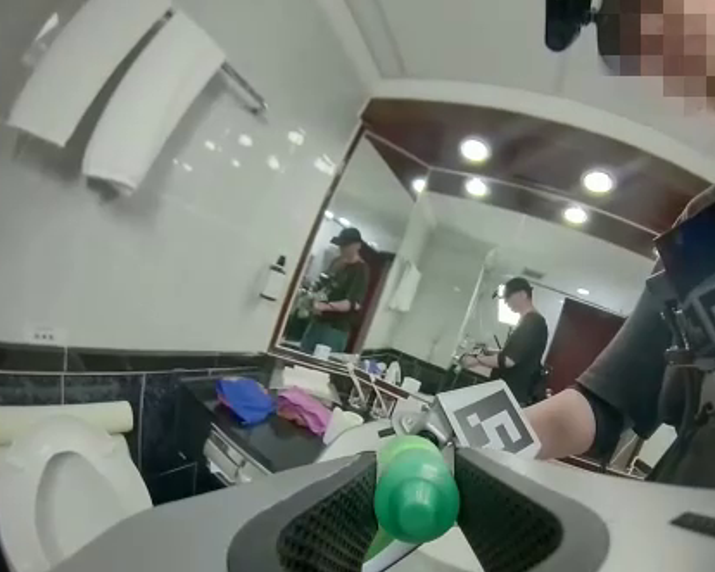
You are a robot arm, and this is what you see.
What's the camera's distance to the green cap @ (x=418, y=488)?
Its depth is about 7.3 cm.

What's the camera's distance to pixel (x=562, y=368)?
Its depth is about 172.2 cm.

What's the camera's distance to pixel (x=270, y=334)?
Its depth is about 105.6 cm.

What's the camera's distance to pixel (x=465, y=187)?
Its depth is about 123.5 cm.

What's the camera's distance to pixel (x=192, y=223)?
Its depth is about 69.4 cm.

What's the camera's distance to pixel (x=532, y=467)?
Its depth is about 5.8 cm.

